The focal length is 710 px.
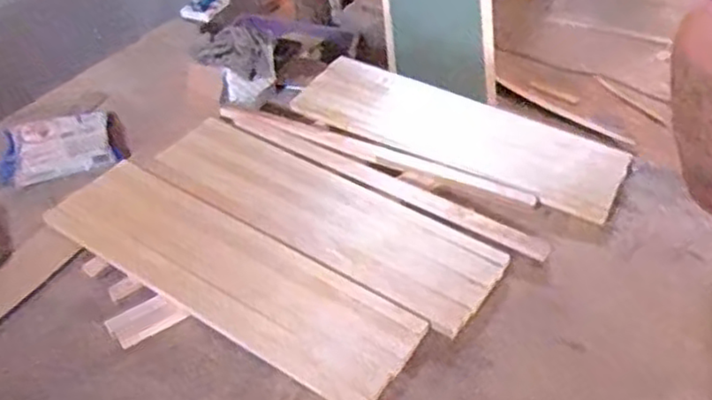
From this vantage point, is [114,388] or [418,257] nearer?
[114,388]

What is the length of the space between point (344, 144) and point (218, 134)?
0.214m

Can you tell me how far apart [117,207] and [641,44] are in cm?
215.4

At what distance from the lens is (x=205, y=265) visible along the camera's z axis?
1031 mm

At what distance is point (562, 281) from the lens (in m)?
1.028

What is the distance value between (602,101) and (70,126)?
1895mm

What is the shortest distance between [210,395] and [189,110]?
1.841 feet

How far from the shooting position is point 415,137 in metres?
1.251

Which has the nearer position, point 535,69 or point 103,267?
point 103,267

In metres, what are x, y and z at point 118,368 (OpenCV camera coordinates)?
(-0.311, 0.221, 0.933)

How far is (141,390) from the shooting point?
912 millimetres

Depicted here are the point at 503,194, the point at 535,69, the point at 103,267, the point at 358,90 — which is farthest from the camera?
the point at 535,69

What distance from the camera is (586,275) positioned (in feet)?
3.397

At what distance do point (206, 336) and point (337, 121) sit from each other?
478mm

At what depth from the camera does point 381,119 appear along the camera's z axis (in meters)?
1.285

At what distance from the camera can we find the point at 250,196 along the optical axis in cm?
111.4

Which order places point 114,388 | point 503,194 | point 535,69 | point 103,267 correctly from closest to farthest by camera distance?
point 114,388, point 103,267, point 503,194, point 535,69

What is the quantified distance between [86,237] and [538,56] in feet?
6.442

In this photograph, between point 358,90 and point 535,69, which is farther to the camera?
point 535,69

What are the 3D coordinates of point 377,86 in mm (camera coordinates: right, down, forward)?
(41, -217, 1348)

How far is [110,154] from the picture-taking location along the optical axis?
48.04 inches

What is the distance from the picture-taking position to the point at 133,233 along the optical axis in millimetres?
1064

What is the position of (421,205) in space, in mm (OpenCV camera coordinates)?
(104, 8, 1117)
